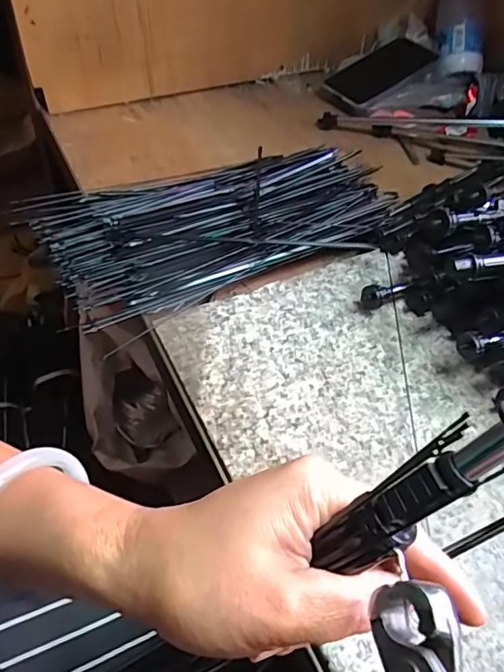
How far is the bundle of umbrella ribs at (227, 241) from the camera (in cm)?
46.2
